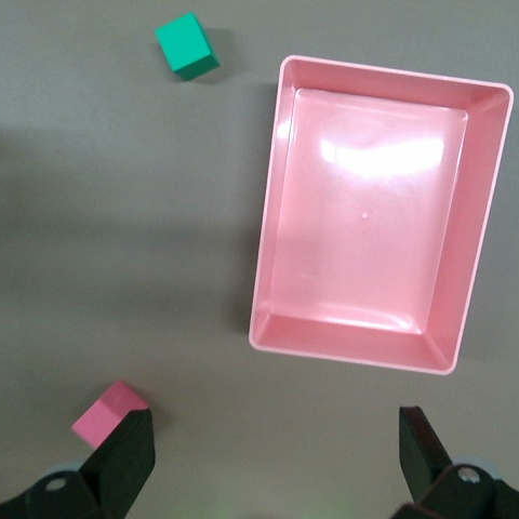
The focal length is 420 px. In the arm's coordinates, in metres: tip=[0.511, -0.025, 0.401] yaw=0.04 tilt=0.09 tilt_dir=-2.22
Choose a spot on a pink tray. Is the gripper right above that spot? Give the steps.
Pink tray: pixel (269, 249)
Going straight down, the gripper lands at: (309, 250)
Gap right in the picture ≈ -0.047 m
Gap up in the picture ≈ 0.010 m
Picture right, in the arm's axes = (cos(yaw), sin(yaw)) = (cos(0.04), sin(0.04)) = (0.999, 0.040)
Picture up, in the arm's axes = (-sin(yaw), cos(yaw)) = (-0.040, 0.999)
Move = gap right × picture right + gap up × picture up = -0.047 × (0.999, 0.040) + 0.010 × (-0.040, 0.999) = (-0.047, 0.008) m
Target = tip + move = (0.511, -0.025) + (-0.047, 0.008) = (0.464, -0.017) m
Length of the move = √((-0.047)² + 0.008²) = 0.048 m
Lined up (within 0.02 m)? 0.048 ≥ 0.02, so no
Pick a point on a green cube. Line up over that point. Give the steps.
Green cube: pixel (186, 45)
Going straight down, the gripper lands at: (309, 250)
Gap right in the picture ≈ -0.134 m
Gap up in the picture ≈ 0.245 m
Picture right, in the arm's axes = (cos(yaw), sin(yaw)) = (cos(0.04), sin(0.04)) = (0.999, 0.040)
Picture up, in the arm's axes = (-sin(yaw), cos(yaw)) = (-0.040, 0.999)
Move = gap right × picture right + gap up × picture up = -0.134 × (0.999, 0.040) + 0.245 × (-0.040, 0.999) = (-0.144, 0.239) m
Target = tip + move = (0.511, -0.025) + (-0.144, 0.239) = (0.367, 0.214) m
Length of the move = √((-0.144)² + 0.239²) = 0.279 m
Lined up to begin with (within 0.02 m)? 0.279 ≥ 0.02, so no
